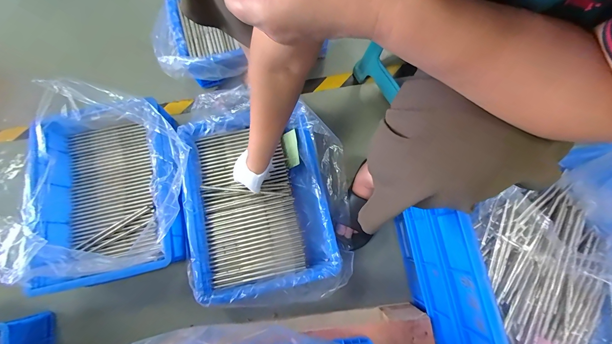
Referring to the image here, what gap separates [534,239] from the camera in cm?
42.8

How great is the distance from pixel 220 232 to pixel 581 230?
69.7 cm

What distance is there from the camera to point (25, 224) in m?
0.578

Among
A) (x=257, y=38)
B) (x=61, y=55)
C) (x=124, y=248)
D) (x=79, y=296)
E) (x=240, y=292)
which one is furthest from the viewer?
(x=61, y=55)

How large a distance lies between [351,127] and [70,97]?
70.4 centimetres

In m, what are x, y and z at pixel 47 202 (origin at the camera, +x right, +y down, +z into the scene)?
(-0.613, 0.072, 0.620)

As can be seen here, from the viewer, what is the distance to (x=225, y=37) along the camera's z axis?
68.1cm

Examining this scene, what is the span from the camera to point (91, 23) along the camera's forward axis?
1.198 meters

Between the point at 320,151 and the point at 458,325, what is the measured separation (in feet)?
1.370

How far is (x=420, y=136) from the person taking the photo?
26.9 cm

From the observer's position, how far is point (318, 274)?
1.808 ft

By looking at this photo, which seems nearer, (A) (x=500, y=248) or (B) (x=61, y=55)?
(A) (x=500, y=248)

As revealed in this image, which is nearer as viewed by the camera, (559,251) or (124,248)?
(559,251)

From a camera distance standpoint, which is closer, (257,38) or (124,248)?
(257,38)

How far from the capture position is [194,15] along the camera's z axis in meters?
0.434

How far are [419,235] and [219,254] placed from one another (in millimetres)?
447

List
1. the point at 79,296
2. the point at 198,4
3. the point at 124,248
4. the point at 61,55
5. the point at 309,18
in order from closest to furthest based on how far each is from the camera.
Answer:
the point at 309,18, the point at 198,4, the point at 124,248, the point at 79,296, the point at 61,55

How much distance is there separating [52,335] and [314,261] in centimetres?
64.6

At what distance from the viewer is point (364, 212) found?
0.389 metres

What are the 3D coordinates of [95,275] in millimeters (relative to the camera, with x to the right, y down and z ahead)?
(-465, 228, 578)

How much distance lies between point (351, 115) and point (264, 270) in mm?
488

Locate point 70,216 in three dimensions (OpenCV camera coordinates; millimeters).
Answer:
(-598, 113, 663)

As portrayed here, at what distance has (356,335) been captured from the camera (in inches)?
20.46
